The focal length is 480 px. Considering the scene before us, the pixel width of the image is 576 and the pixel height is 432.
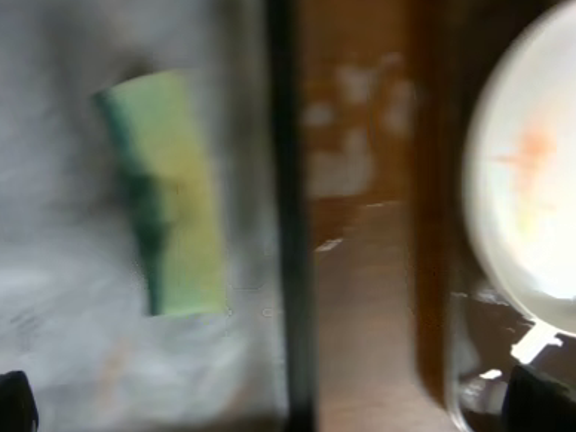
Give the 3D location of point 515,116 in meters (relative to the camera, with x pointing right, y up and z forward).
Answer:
(0.118, 0.052, 0.255)

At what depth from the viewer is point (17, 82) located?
20.5 cm

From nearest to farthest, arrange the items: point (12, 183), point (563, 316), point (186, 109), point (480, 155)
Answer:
1. point (186, 109)
2. point (12, 183)
3. point (480, 155)
4. point (563, 316)

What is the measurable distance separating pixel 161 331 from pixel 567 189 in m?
0.234

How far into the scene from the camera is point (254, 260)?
239 millimetres

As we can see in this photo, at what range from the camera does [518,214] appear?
26.8 cm

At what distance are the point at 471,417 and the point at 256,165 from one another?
0.195 m

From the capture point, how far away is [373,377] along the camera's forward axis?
0.268 meters

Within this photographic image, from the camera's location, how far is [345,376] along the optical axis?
264mm

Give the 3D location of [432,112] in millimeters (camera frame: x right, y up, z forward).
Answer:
(75, 54, 252)

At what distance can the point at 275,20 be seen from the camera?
22.5cm

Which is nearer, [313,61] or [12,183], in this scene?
[12,183]

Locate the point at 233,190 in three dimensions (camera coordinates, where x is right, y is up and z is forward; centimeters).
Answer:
(-2.6, 1.2, 23.2)

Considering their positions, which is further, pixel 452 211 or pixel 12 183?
pixel 452 211

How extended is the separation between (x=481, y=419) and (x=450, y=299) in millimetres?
79

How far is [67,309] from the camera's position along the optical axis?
223 millimetres

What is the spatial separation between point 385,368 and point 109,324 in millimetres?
150

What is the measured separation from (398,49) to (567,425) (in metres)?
0.204

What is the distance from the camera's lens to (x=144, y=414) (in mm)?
238

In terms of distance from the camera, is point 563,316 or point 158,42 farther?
point 563,316

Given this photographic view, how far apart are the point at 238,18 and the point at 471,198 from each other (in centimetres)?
15.1

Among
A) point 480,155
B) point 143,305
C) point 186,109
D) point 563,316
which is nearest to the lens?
point 186,109

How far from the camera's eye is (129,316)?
0.230 meters
